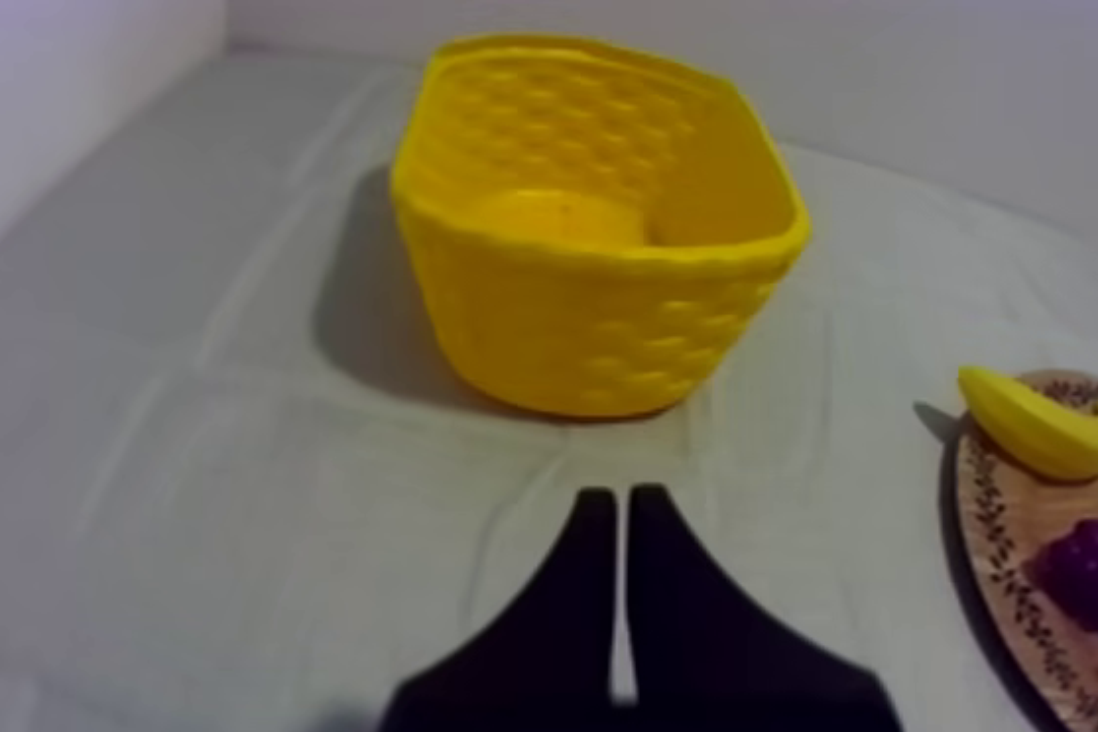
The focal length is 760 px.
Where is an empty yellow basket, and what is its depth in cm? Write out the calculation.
Location: (601, 315)
Edges: (389, 175), (775, 285)
Apparent size = √((775 - 389)² + (285 - 175)²) = 401 px
Physical size ≈ 17.5 cm
Distance = focal length · physical size / apparent size = 760 · 17.5 / 401 = 33.2 cm
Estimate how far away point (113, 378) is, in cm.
34.0
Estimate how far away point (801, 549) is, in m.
0.350
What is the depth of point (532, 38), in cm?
42.9
